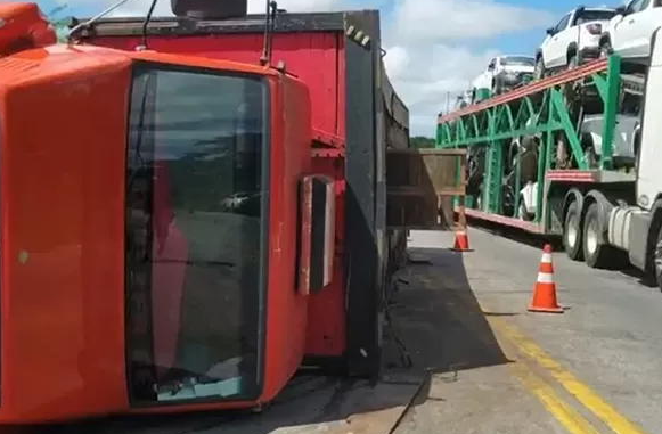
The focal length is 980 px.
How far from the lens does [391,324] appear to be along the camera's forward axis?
29.3ft

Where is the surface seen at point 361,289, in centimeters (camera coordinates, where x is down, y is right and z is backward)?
(46, 19, -619)

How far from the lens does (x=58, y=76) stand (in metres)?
4.36

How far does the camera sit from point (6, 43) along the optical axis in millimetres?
4833

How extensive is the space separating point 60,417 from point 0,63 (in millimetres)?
1662

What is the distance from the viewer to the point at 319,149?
623cm

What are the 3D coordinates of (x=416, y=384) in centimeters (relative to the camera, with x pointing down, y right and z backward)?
(110, 56, -644)

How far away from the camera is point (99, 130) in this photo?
452cm

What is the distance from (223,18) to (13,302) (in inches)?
112

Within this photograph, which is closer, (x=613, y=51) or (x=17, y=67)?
(x=17, y=67)

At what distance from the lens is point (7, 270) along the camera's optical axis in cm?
417

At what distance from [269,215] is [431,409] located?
1781 mm

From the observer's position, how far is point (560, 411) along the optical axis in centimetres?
604

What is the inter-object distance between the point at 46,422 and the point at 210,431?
94cm

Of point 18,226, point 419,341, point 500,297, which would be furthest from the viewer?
point 500,297

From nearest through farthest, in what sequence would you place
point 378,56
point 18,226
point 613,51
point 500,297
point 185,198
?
point 18,226
point 185,198
point 378,56
point 500,297
point 613,51

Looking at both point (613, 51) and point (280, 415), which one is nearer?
point (280, 415)

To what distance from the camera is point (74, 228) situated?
442 cm

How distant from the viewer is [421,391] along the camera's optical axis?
637 centimetres

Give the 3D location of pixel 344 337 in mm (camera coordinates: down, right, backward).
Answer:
(773, 88, -6288)

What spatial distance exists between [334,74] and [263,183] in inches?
63.3

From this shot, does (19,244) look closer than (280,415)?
Yes

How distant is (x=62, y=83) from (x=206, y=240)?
111cm
